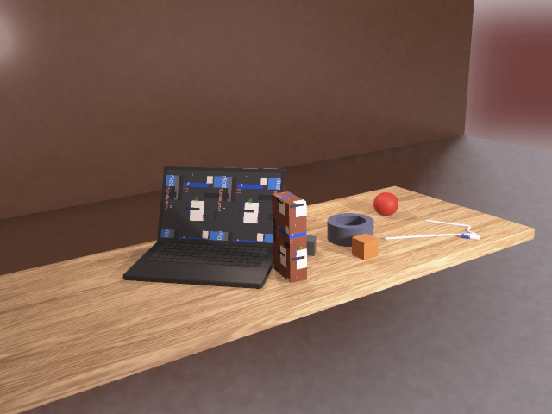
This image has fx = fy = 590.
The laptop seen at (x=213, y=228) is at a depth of 1.45 meters.
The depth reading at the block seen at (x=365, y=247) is 1.35 meters.
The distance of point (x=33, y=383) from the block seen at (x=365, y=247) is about 0.75 meters.
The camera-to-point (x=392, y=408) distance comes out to 2.13 meters.
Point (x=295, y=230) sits 1.22 meters from the camera.
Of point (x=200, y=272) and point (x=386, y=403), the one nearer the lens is point (x=200, y=272).
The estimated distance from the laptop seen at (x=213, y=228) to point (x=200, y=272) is 0.19 meters.
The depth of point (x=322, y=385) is 2.27 meters.
